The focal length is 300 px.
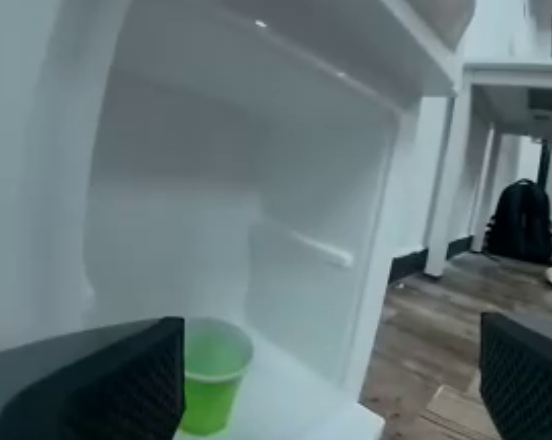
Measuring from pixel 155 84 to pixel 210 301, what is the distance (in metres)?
0.240

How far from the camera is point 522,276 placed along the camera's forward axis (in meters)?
1.093

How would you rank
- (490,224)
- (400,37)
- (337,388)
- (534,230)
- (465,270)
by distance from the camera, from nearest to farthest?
(400,37)
(337,388)
(465,270)
(534,230)
(490,224)

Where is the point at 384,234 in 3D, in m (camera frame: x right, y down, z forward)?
(0.097, 0.015, 0.267)

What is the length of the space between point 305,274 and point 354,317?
67 mm

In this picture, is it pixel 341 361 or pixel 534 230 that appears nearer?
pixel 341 361

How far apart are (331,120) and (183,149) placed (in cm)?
14.8

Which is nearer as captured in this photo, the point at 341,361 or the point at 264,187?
the point at 341,361

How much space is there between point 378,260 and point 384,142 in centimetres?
10.9

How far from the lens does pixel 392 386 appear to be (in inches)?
16.97

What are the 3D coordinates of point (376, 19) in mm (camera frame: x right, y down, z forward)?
(51, -109, 137)

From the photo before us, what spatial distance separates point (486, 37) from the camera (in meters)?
1.113

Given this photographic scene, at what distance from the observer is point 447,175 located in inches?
36.46

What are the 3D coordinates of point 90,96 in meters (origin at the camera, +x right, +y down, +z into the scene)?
(-0.074, -0.045, 0.108)

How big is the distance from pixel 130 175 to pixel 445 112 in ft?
3.296

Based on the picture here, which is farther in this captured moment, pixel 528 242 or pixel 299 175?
pixel 528 242

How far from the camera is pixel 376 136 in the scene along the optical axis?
253 millimetres

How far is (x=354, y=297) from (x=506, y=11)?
89.29 inches

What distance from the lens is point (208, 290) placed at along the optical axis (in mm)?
359

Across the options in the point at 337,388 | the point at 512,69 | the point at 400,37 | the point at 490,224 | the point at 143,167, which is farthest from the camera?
the point at 490,224

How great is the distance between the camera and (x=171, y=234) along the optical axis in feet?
1.025

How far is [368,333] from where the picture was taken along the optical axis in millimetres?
295

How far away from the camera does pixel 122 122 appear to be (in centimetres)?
25.1
